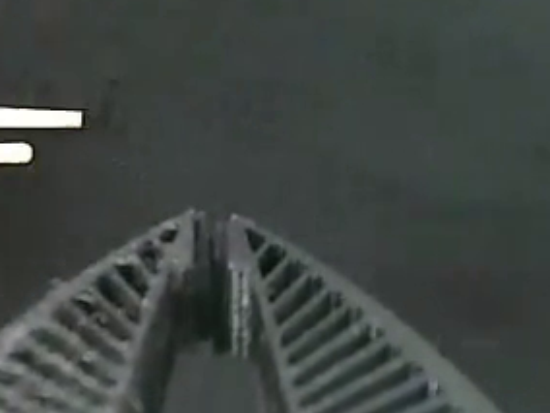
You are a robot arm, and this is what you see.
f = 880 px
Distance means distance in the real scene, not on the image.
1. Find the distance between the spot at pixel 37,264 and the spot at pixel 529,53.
~163mm
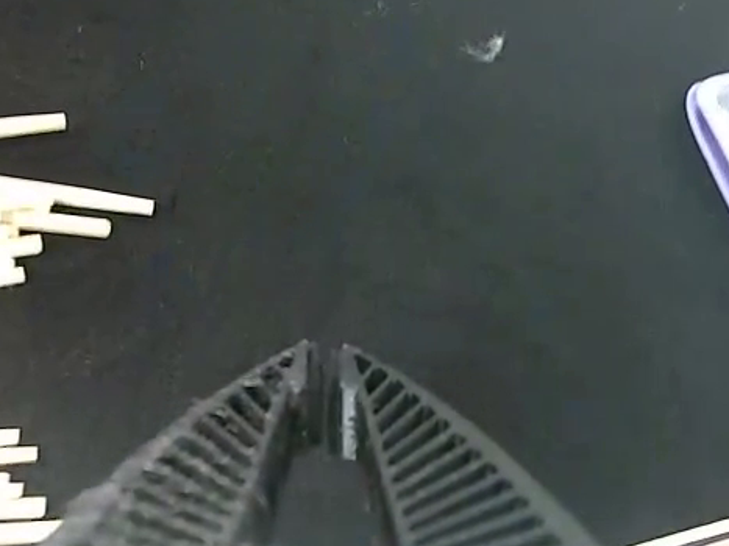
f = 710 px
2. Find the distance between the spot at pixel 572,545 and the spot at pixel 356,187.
~215mm
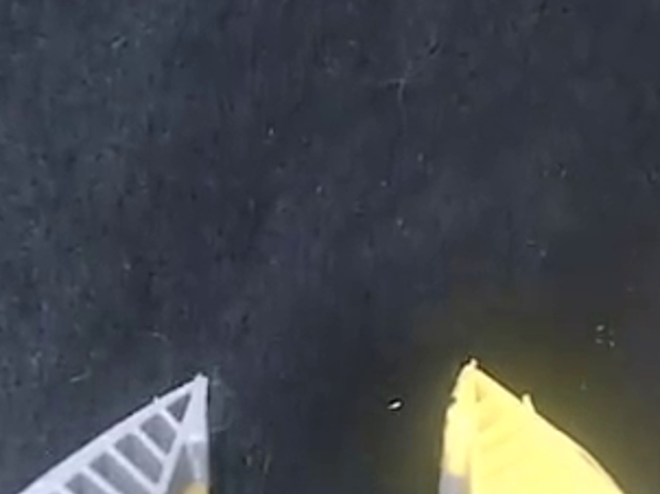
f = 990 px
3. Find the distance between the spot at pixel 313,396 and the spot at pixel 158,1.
~66mm
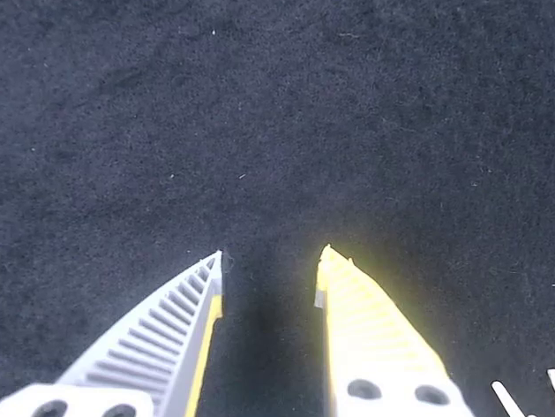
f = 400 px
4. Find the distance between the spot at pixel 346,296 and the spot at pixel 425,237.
~78mm
